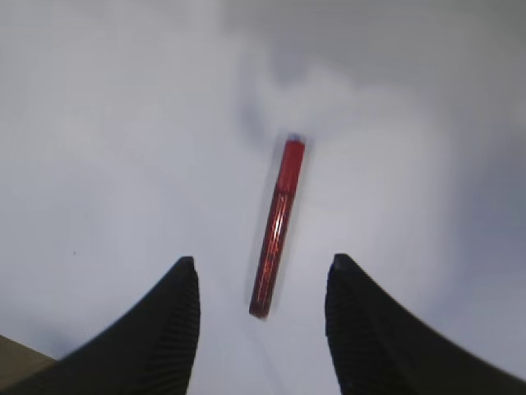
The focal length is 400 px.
required lateral move for the red glue stick at pixel (278, 226):
Right
fingers to the red glue stick at pixel (278, 226) forward along the gripper's axis:
13cm
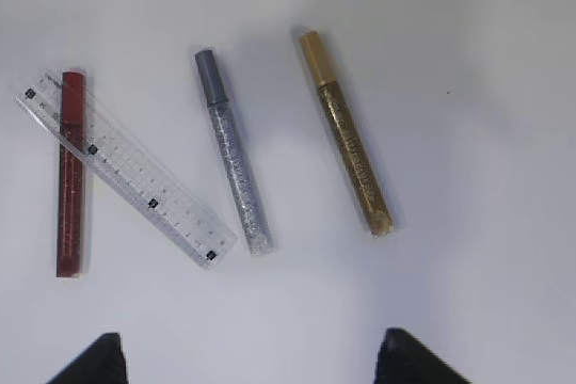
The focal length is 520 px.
fingers to the glitter glue pens forward along the gripper's axis:
22cm
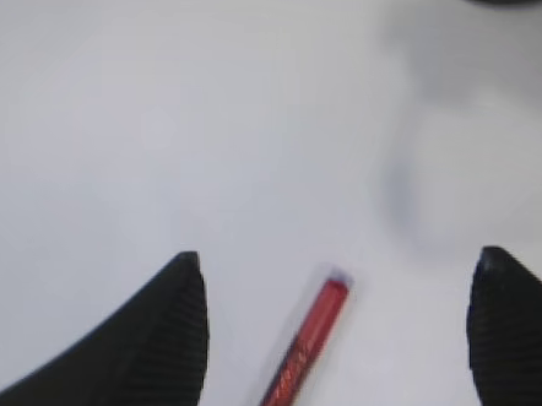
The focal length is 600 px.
fingers to the red glue pen at pixel (294, 360) forward along the gripper's axis:
11cm
